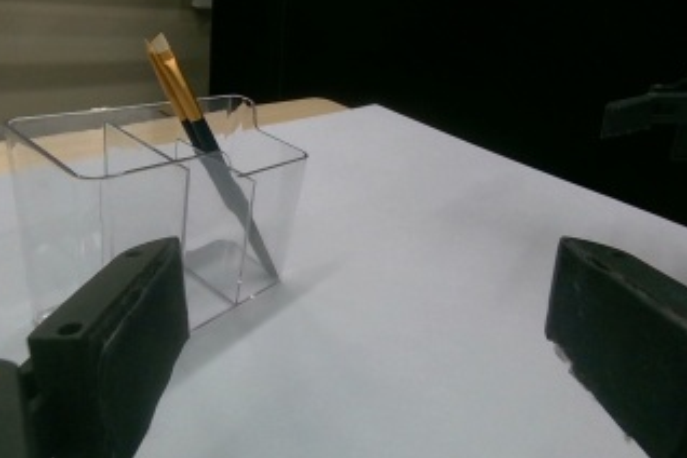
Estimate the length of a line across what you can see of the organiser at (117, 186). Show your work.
Actual size ≈ 13.1 cm
Edge pixels: (21, 231), (296, 202)
Apparent size = √((296 − 21)² + (231 − 202)²) = 277 px
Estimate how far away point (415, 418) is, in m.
0.227
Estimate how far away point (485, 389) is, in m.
0.253
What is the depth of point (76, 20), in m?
1.430
